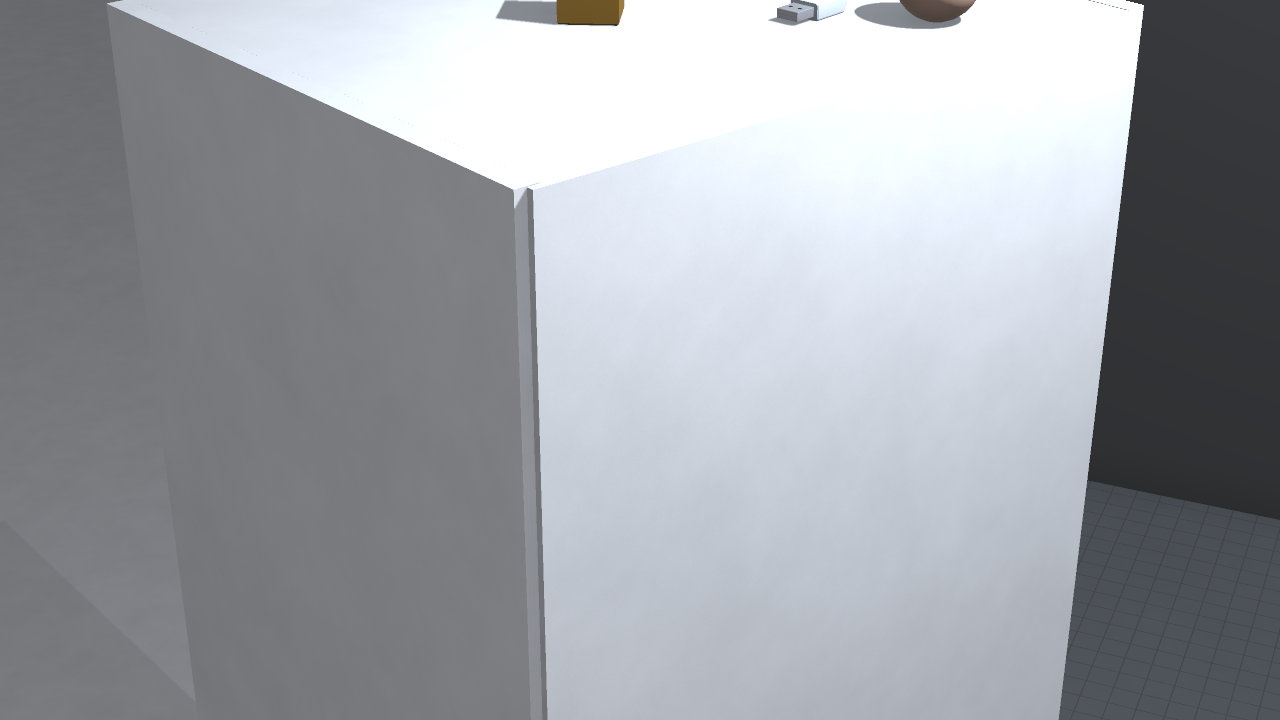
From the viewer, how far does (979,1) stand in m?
0.885

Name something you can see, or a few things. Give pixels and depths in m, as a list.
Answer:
- plug (811, 9): 0.852 m

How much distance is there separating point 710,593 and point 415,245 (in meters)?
0.203

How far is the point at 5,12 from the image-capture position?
5.478 m

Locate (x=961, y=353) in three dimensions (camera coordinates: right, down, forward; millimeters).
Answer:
(148, -3, 871)

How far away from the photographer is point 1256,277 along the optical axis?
54.18 inches

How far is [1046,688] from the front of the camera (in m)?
1.030

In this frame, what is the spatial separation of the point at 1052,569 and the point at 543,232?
16.96 inches

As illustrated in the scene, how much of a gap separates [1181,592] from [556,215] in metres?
0.826

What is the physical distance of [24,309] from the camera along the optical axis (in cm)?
363.1

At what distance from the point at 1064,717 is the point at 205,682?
0.549m

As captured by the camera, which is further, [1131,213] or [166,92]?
[1131,213]

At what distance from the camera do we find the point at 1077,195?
889mm

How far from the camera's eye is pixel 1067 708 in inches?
48.55

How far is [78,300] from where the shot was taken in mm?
3668

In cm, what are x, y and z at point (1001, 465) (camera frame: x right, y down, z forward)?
(17.7, 5.2, 92.5)

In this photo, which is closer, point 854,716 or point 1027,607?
point 854,716

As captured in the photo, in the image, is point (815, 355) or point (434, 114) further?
point (815, 355)
